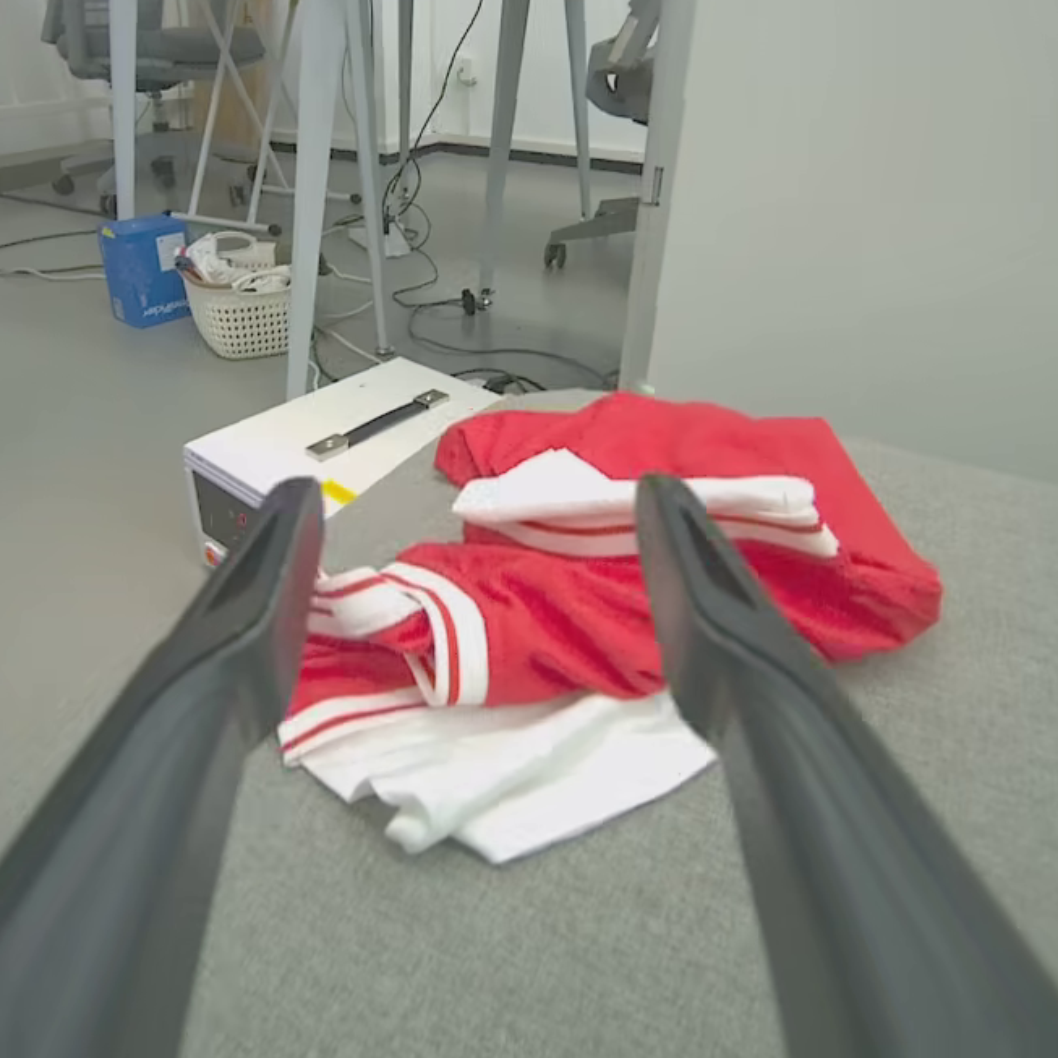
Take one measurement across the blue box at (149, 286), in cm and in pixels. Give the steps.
Real size ≈ 21.1 cm
Edges: (140, 217), (155, 324)
Size in the image = √((155 - 140)² + (324 - 217)²) = 108 px
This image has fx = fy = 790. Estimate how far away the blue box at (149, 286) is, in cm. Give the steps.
Depth = focal length · real size / size in the image = 790 · 21.1 / 108 = 154.3 cm
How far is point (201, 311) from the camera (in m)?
1.438
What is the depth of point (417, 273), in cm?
189.9
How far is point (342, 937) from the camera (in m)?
0.225
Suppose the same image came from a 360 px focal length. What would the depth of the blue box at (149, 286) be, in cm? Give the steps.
Depth = focal length · real size / size in the image = 360 · 21.1 / 108 = 70.3 cm
